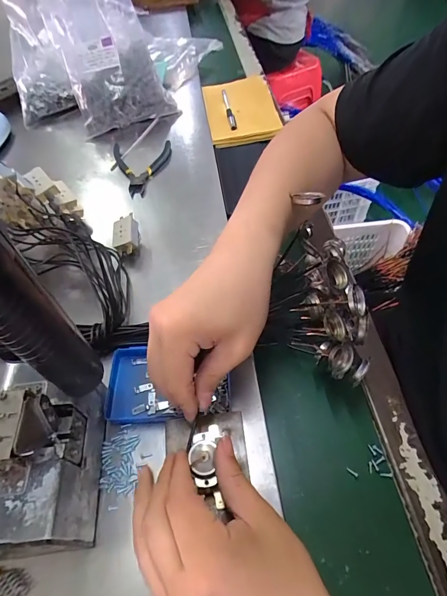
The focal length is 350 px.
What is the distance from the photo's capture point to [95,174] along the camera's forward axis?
0.657 m

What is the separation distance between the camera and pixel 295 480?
1.005 ft

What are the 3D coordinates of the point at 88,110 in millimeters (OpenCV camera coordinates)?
(-231, -321, 606)

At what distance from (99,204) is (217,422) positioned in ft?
1.870

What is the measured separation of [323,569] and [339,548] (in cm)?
2.0

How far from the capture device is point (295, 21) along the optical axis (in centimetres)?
132.9

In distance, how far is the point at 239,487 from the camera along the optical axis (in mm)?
231

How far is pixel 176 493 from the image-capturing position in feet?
0.727

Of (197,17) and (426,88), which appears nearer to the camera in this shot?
(426,88)

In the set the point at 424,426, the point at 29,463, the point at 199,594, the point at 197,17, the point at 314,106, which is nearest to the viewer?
the point at 199,594

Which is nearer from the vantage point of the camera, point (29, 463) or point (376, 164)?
point (29, 463)

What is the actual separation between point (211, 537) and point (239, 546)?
0.053 feet

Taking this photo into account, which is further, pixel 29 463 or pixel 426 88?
pixel 426 88

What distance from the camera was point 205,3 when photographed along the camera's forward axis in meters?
1.107

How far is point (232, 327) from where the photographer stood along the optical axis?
249 mm

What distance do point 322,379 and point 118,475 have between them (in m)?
0.211

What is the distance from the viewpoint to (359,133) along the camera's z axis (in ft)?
1.117

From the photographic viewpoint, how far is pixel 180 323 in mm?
232

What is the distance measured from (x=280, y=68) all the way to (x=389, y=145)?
1294mm

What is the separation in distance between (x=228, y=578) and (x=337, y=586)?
0.137 metres

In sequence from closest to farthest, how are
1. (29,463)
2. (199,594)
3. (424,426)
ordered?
(199,594) < (29,463) < (424,426)

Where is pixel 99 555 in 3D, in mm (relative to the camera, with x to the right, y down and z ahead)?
(-101, 211, 288)

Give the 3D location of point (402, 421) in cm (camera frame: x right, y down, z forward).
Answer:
(16.6, 11.5, 32.8)
